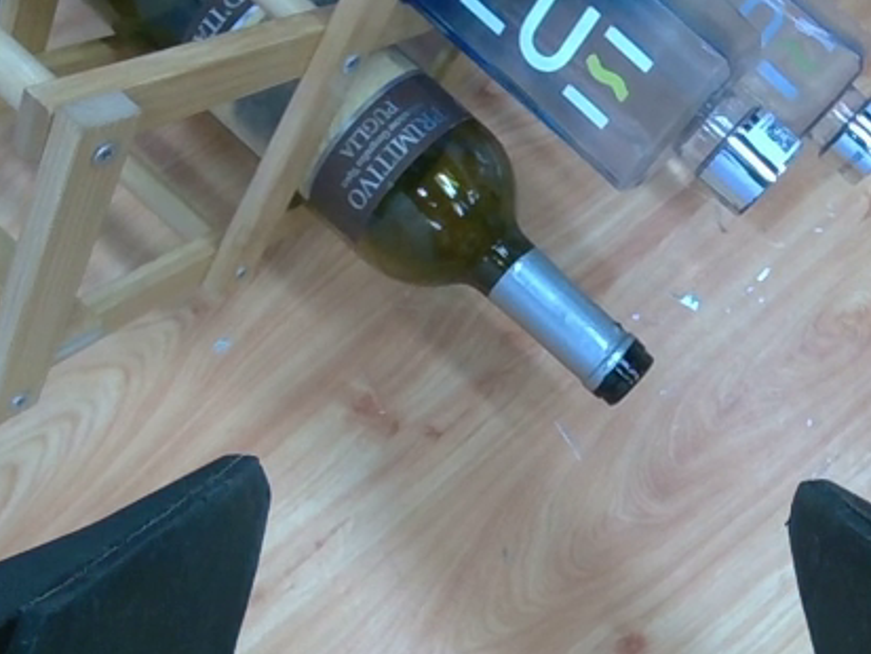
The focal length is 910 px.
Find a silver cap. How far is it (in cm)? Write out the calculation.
Position in the image: (751, 157)
Opposite edges: (716, 193), (784, 125)
Size in the image = sqrt((784 - 716)**2 + (193 - 125)**2) = 96 px
Actual size ~ 3.1 cm
Depth = focal length * actual size / size in the image = 910 * 3.1 / 96 = 29.4 cm
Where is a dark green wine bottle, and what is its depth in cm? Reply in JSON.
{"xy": [410, 178], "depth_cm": 34.4}
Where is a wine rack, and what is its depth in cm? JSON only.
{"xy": [87, 93], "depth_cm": 21.6}
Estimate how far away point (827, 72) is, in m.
0.377
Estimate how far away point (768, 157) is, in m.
0.308
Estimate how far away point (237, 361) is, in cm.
44.4
